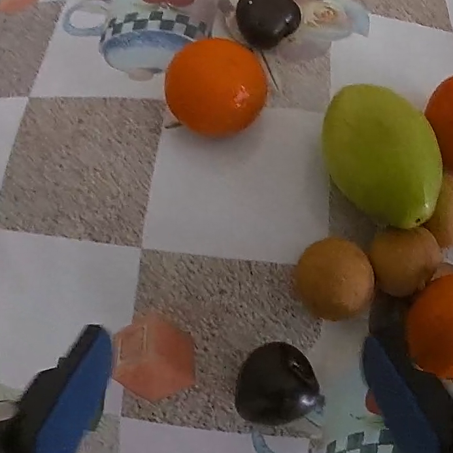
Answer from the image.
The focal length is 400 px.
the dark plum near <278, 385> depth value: 11 cm
